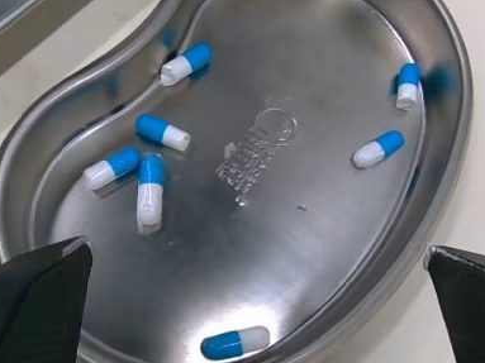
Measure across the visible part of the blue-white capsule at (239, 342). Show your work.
Real size ≈ 2.1 cm
Endpoints: (201, 350), (269, 337)
Size in pixels = sqrt((269 - 201)^2 + (350 - 337)^2) = 69 px
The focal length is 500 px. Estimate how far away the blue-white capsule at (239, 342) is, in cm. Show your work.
Distance = focal length * real size / size in pixels = 500 * 2.1 / 69 = 15.2 cm
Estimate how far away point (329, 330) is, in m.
0.143
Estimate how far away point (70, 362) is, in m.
0.087
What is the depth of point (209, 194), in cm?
16.9
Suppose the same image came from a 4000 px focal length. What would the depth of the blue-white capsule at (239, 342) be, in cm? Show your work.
Distance = focal length * real size / size in pixels = 4000 * 2.1 / 69 = 121.7 cm
